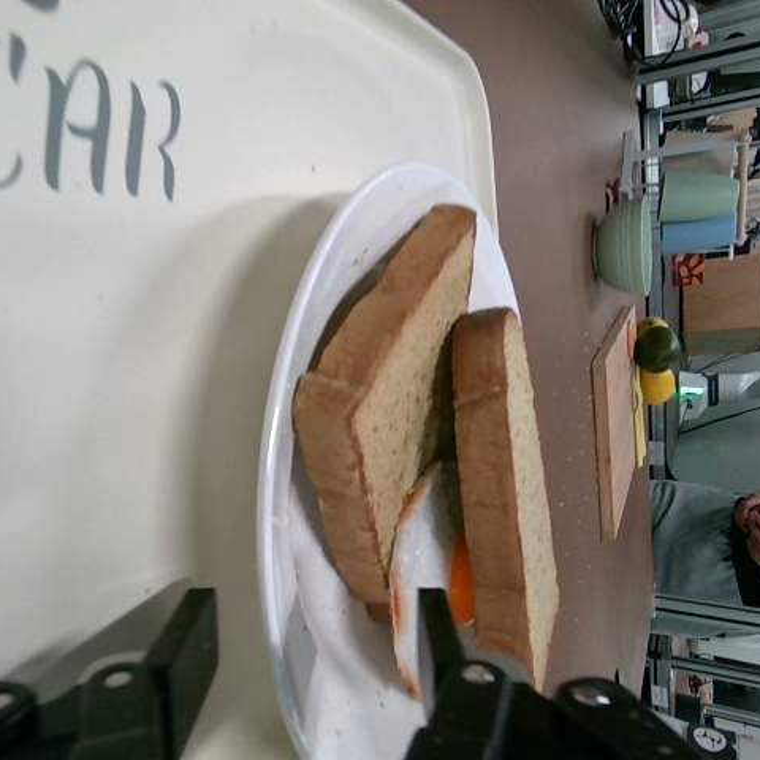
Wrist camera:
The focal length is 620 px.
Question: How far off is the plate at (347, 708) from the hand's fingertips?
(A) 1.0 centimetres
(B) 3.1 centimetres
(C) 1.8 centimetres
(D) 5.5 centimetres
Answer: D

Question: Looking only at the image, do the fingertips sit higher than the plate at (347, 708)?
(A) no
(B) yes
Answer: B

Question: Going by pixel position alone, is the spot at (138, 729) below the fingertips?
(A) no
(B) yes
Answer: B

